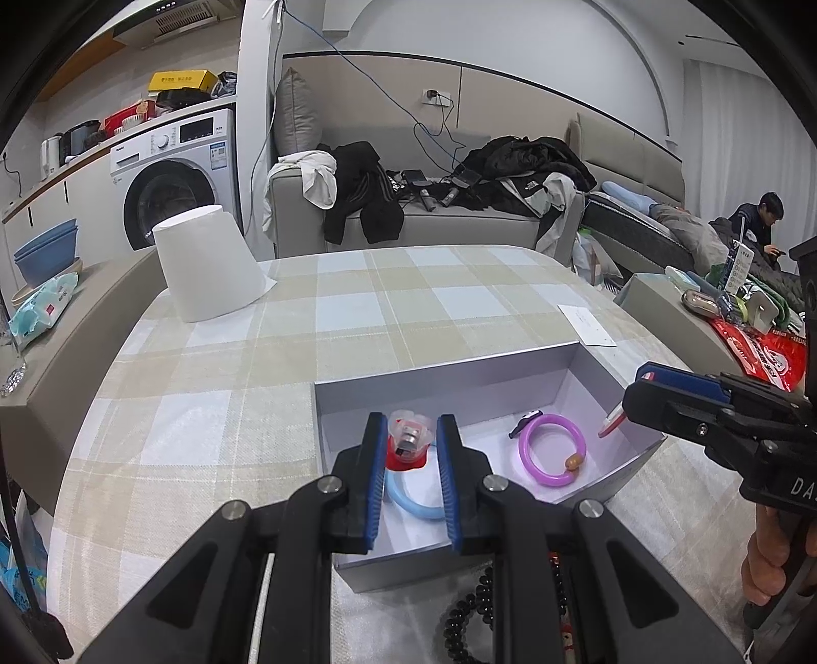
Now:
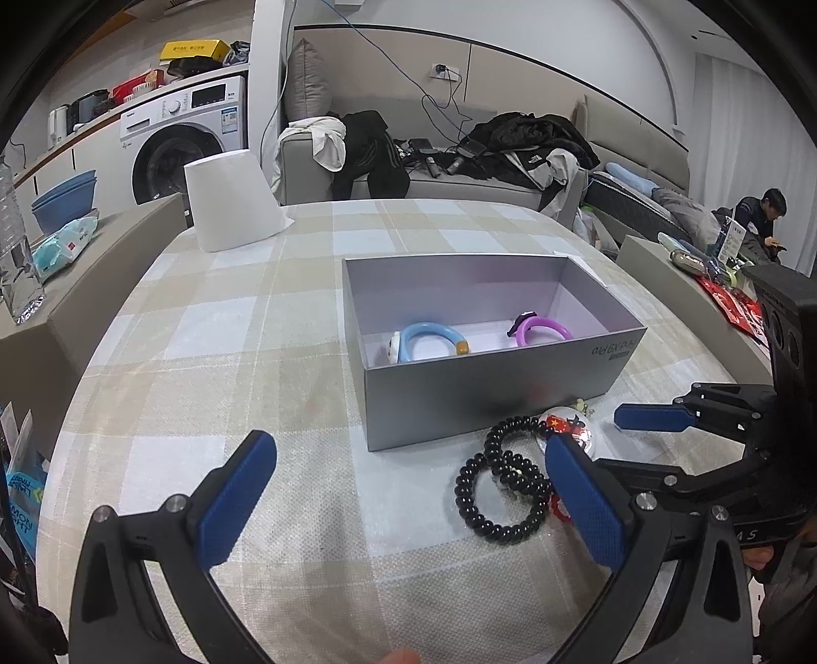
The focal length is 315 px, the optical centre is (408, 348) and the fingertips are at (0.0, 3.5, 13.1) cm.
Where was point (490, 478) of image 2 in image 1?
[481, 619]
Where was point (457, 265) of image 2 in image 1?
[453, 372]
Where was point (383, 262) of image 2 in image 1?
[361, 381]
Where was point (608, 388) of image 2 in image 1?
[618, 490]
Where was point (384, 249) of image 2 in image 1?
[372, 319]
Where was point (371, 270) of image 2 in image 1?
[348, 391]
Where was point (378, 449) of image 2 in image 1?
[364, 590]
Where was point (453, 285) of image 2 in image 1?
[448, 391]
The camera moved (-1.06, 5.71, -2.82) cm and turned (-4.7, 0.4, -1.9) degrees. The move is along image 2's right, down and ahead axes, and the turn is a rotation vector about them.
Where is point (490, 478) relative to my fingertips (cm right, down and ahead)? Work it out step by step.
Match in image 1: (481, 619)
Lens distortion: too large to triangulate
Depth ≈ 15.3 cm
Right of the camera ≈ 4.3 cm
Down from the camera ≈ 6.9 cm
From the fingertips = (right, down, depth) − fingertips = (4.3, 6.9, 15.3) − (0.0, 3.5, 13.1) = (4.3, 3.4, 2.2) cm
Between the fingers? no
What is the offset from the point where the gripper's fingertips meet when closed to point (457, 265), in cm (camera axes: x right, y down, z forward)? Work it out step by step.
Match in image 1: (453, 372)
Lens distortion: small
Corrected for the turn = (453, 372) rotated by (4.7, -0.4, 1.9) degrees = (450, 348)
Disparity in y = 348 − 265 = 83 px
Pixels from centre = 348 − 348 = 0 px
Depth = (focal length × move down − pixels from centre × move ahead) ÷ disparity = (315 × 5.71 − 0 × (-2.82)) ÷ 83 = (1798.65 − 0) ÷ 83 = 1798.65 ÷ 83 = 21.7 cm
Right of the camera ≈ 3.5 cm
Down from the camera ≈ -5.9 cm
From the fingertips = (right, down, depth) − fingertips = (3.5, -5.9, 21.7) − (0.0, 3.5, 13.1) = (3.5, -9.4, 8.6) cm
Between the fingers? no
